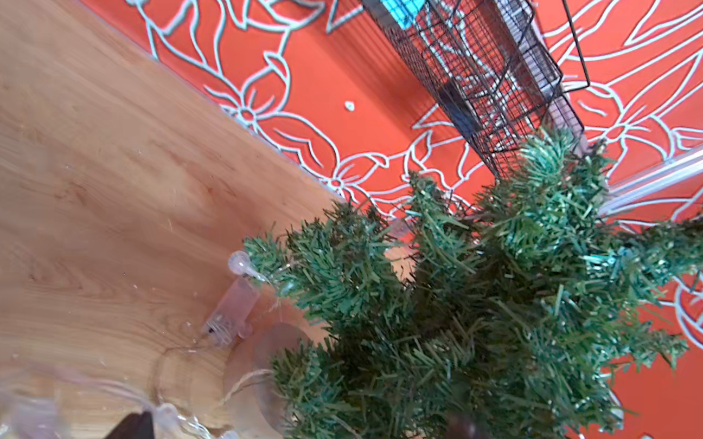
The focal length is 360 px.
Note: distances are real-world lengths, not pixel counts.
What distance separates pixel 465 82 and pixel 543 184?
431mm

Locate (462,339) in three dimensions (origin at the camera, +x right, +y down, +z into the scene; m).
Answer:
(0.070, 0.072, 0.246)

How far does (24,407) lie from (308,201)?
1.532 feet

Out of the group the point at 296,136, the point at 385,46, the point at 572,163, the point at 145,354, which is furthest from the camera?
the point at 296,136

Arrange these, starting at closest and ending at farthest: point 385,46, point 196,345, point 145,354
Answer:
point 145,354 < point 196,345 < point 385,46

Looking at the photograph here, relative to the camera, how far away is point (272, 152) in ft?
2.024

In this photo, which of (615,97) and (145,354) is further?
(615,97)

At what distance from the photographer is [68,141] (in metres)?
0.327

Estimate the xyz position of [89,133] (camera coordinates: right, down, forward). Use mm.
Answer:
(-275, -85, 349)

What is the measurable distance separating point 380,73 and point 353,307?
16.52 inches

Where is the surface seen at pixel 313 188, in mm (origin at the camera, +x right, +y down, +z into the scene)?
(-74, -53, 671)

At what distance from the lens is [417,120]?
672mm

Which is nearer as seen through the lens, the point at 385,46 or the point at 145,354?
the point at 145,354

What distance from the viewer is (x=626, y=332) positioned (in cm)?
23.3

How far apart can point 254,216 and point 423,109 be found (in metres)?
0.346

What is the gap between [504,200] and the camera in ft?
0.827

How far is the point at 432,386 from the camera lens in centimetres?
22.9

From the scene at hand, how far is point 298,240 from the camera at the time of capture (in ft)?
0.915

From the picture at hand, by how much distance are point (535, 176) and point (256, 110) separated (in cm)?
47.5

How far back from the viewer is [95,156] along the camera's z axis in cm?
34.4

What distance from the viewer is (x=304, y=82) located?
0.578m

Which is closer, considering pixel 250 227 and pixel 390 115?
pixel 250 227

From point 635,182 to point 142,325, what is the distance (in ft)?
3.200
